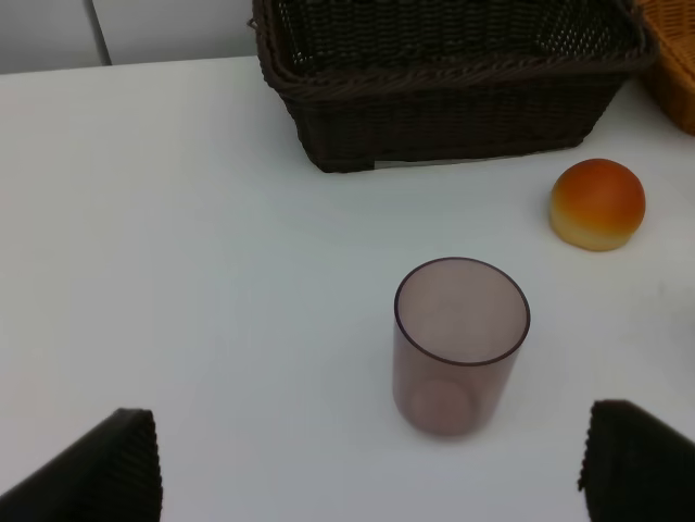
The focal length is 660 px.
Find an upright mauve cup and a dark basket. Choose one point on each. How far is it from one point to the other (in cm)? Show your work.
Upright mauve cup: pixel (462, 343), depth ≈ 39.4 cm
Dark basket: pixel (456, 121), depth ≈ 50.1 cm
Difference across the image ≈ 15.5 cm
Depth difference = 50.1 − 39.4 = 10.7 cm
Straight-line distance = √(difference across the image² + depth difference²) = √(15.5² + 10.7²) = 18.8 cm
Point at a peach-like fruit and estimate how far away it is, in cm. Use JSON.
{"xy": [597, 202], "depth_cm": 45.7}
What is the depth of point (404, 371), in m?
0.356
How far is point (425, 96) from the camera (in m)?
0.471
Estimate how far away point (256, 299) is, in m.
0.457
